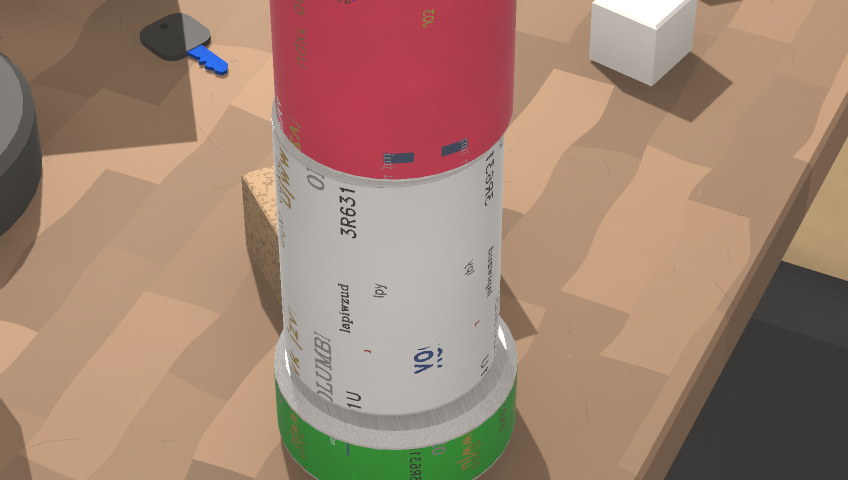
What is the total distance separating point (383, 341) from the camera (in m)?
0.738

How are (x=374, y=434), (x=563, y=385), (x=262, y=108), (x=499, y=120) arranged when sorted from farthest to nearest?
(x=262, y=108), (x=563, y=385), (x=374, y=434), (x=499, y=120)

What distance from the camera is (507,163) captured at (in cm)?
91.9

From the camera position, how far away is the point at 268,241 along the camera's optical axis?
33.33 inches

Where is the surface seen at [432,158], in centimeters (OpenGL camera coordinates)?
(0.3, 2.4, -67.8)

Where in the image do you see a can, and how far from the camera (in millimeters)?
(389, 281), 720 millimeters

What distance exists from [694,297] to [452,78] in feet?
0.758

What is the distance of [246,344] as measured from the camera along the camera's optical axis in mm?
842

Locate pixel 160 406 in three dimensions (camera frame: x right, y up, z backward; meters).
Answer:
(-0.095, -0.060, -0.818)

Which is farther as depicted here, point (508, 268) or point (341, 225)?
point (508, 268)

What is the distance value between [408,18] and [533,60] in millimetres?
332

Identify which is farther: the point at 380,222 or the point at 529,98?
the point at 529,98

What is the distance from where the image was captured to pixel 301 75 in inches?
26.34

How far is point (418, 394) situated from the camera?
2.480ft

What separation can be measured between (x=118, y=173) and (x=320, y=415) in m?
0.191

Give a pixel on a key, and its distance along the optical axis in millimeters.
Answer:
(181, 41), 974 millimeters

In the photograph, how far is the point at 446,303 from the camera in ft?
2.405

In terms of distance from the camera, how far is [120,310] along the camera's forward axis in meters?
0.855

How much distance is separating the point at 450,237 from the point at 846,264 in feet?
3.683
